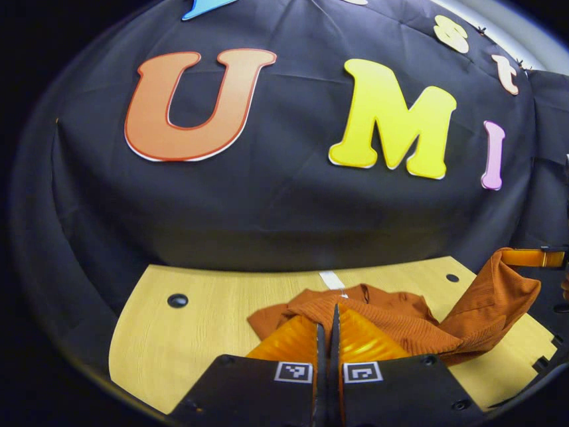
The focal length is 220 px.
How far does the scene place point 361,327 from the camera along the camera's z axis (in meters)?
0.10

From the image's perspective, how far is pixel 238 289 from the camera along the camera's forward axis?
1.631 feet

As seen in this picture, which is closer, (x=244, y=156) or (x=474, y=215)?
(x=244, y=156)

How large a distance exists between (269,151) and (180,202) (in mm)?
227

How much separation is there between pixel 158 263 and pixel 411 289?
2.472 feet

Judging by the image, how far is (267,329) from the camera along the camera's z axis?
0.37m

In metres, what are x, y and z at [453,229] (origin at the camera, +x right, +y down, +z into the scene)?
(0.585, 0.062, 0.572)

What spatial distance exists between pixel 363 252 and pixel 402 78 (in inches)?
21.55

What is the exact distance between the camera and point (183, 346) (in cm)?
30.4

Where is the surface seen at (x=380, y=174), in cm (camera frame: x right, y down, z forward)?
(22.3, -10.8, 45.5)

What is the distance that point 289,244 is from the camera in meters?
0.51

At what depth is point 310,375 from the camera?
57mm

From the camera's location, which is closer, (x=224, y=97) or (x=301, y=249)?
(x=224, y=97)

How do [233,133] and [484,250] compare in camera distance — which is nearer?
[233,133]

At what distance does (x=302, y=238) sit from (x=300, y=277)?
141 mm

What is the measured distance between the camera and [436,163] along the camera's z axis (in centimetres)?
45.4

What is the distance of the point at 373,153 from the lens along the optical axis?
0.43m
